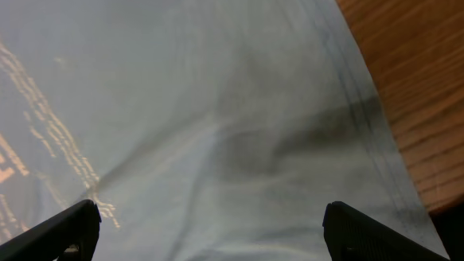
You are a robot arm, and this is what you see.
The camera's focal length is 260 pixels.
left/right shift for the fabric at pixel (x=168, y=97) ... left by 3.4 cm
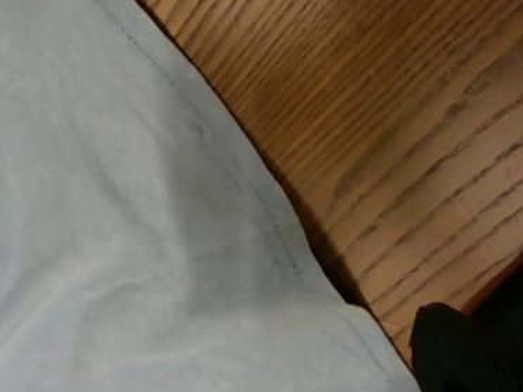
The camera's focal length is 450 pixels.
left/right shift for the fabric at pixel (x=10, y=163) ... left by 8.3 cm
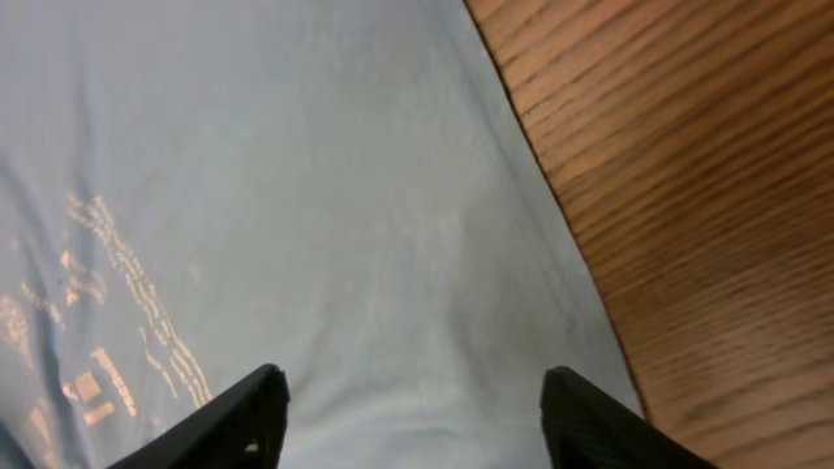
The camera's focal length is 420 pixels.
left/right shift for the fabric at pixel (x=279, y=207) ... left by 6.8 cm
